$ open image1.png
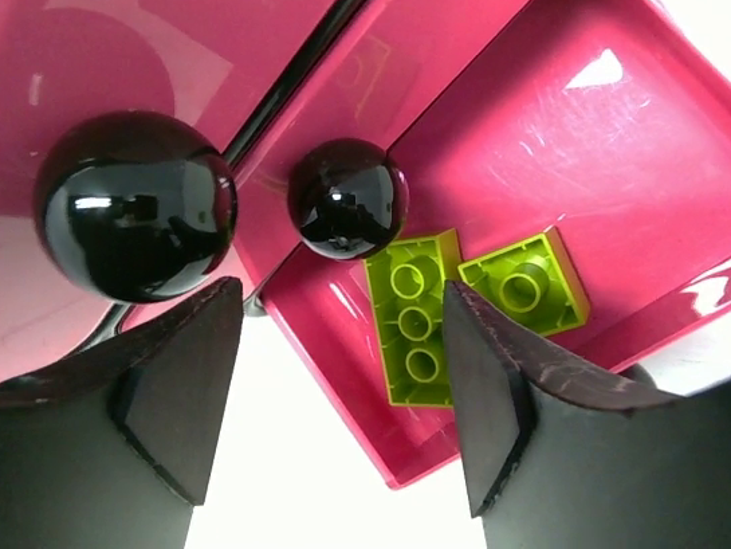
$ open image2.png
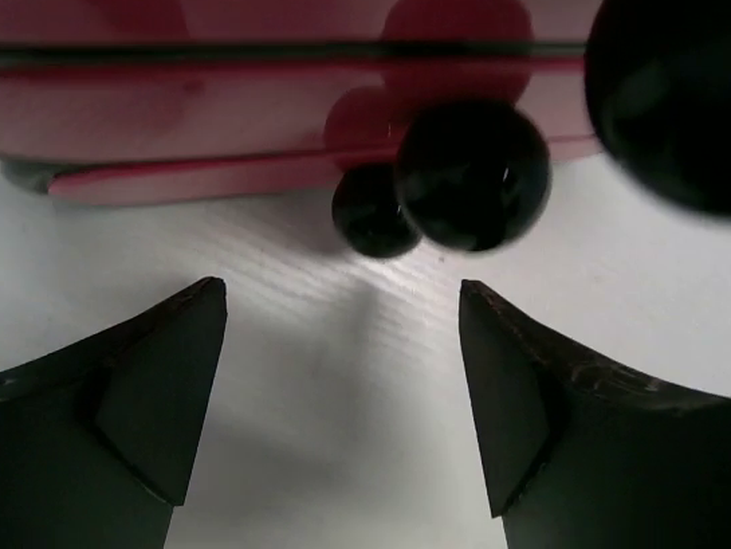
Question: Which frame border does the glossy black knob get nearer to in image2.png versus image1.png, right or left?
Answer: right

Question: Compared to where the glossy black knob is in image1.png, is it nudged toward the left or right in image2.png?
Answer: right

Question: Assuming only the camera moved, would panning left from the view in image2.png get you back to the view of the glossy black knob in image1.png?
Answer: no

